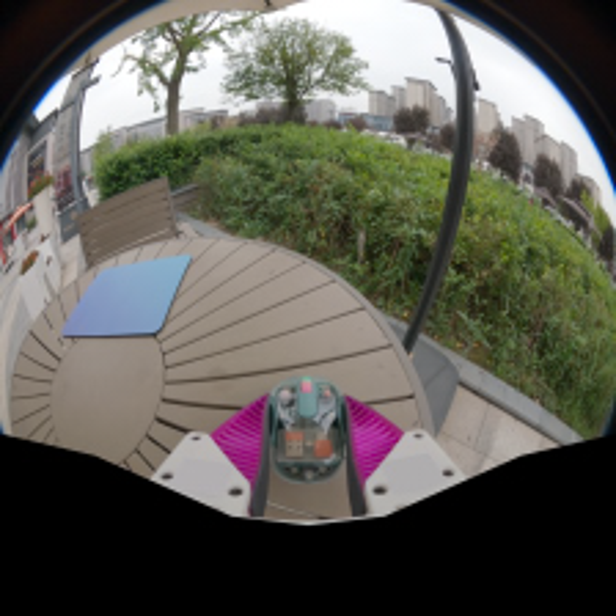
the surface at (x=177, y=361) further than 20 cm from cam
yes
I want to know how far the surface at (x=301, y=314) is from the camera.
about 32.0 cm
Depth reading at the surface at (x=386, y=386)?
about 24.0 cm
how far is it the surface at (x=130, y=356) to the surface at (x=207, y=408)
about 14.3 cm
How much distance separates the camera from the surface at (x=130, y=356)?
about 25.0 cm
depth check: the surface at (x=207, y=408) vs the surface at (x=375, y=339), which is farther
the surface at (x=375, y=339)
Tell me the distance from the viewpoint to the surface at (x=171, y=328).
about 29.3 cm
